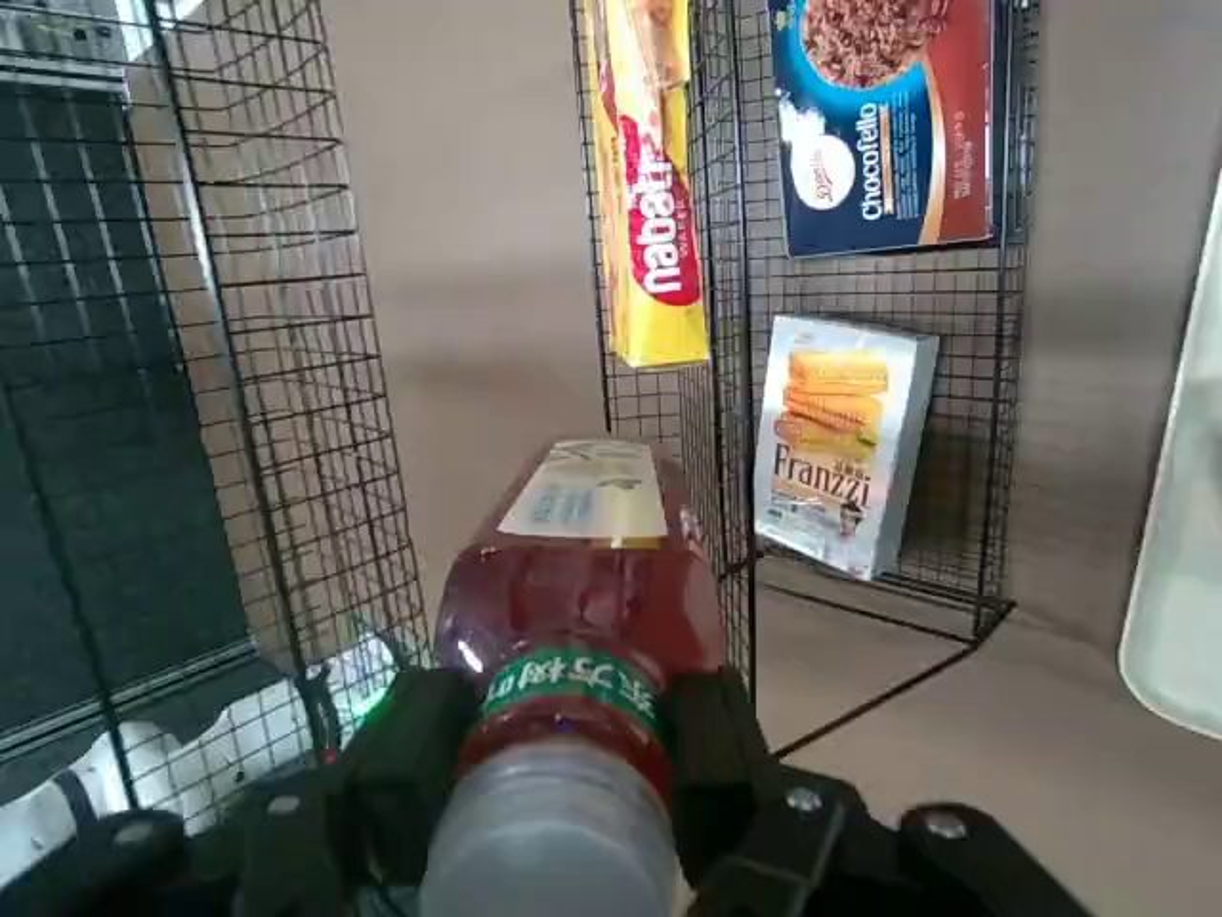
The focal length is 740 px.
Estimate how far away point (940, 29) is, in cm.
35.9
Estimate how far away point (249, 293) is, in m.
1.191
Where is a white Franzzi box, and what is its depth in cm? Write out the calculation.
Location: (844, 442)
Opposite edges: (820, 562), (857, 324)
Size in pixels = sqrt((857 - 820)^2 + (562 - 324)^2) = 241 px
True size: about 15.8 cm
Depth = focal length * true size / size in pixels = 740 * 15.8 / 241 = 48.5 cm
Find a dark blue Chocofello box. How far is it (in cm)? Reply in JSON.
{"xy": [888, 125], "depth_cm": 38.9}
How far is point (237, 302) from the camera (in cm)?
122.7
